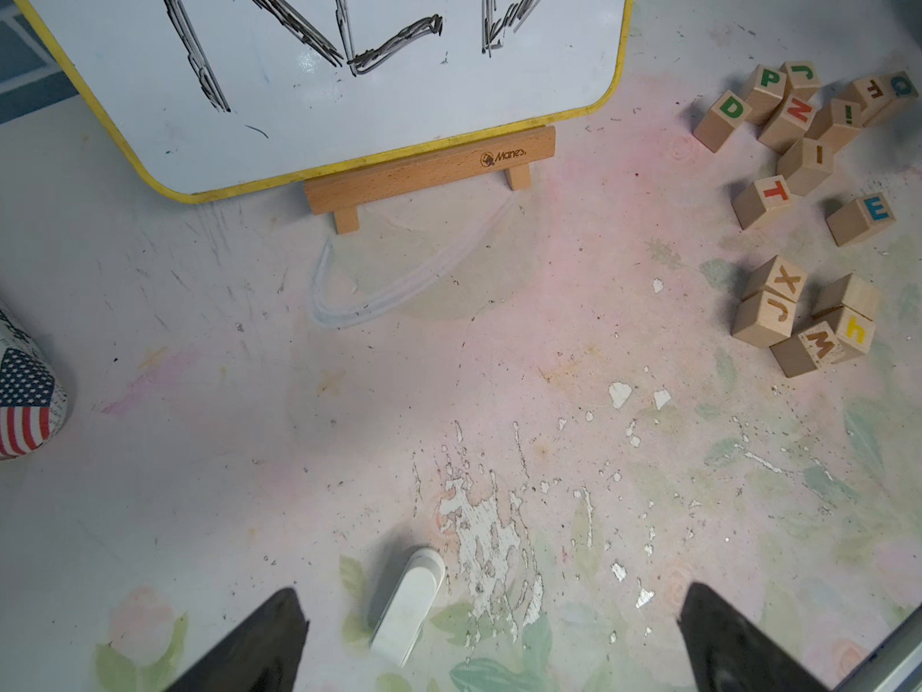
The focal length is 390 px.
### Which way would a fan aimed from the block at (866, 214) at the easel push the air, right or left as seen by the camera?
left

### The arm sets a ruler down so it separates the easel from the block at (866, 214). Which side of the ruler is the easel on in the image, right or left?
left

